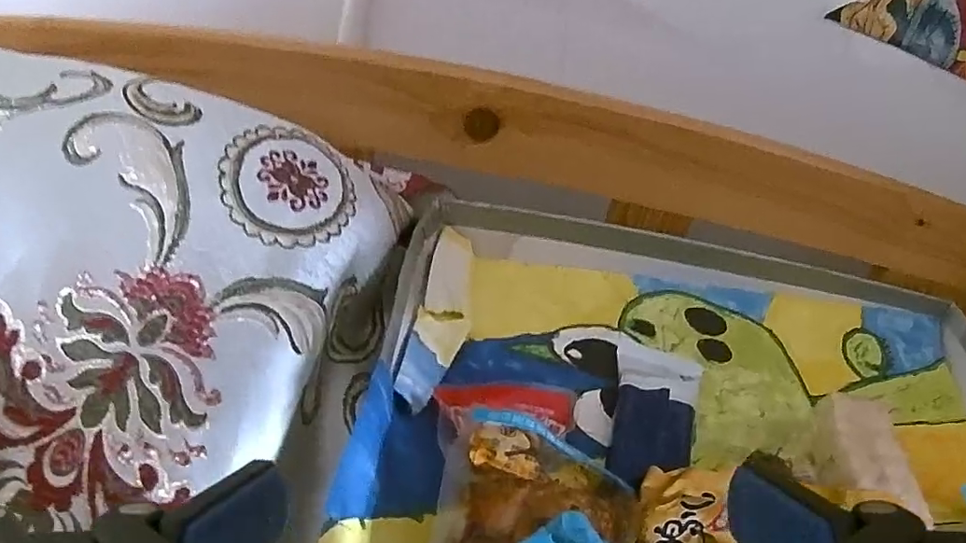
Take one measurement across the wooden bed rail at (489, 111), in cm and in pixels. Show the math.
Real size ~ 5.7 cm
Edges: (473, 172), (499, 75)
Size in pixels = sqrt((499 - 473)**2 + (172 - 75)**2) = 100 px
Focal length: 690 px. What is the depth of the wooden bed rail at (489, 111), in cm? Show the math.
Depth = focal length * real size / size in pixels = 690 * 5.7 / 100 = 39.3 cm
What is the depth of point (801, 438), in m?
0.31
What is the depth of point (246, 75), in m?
0.36
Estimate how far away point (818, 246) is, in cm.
40.4
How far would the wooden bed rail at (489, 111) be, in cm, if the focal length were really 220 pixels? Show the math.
Depth = focal length * real size / size in pixels = 220 * 5.7 / 100 = 12.5 cm
